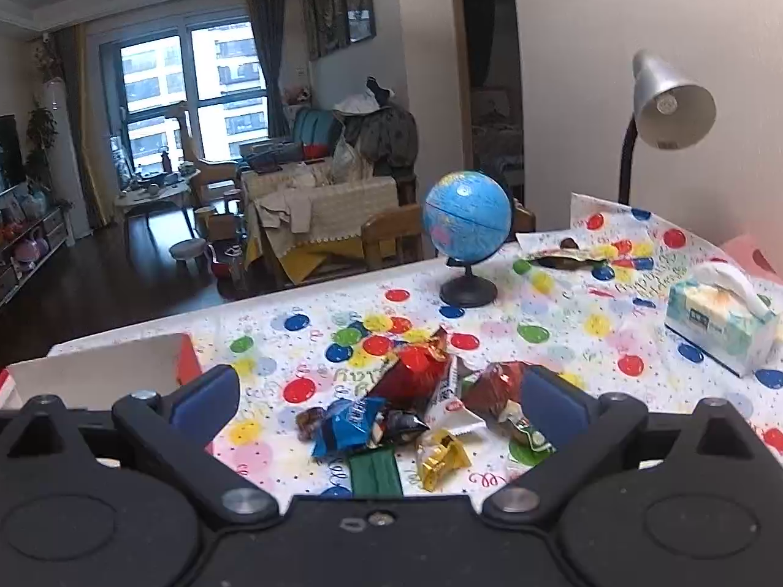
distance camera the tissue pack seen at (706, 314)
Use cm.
Roughly 49.3cm from the viewpoint.
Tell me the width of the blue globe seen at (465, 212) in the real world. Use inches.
My estimate is 5.3in.
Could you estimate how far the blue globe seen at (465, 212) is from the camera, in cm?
The blue globe seen at (465, 212) sits about 64.5cm away.
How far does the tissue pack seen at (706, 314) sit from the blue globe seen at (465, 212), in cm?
It's about 37.4cm.
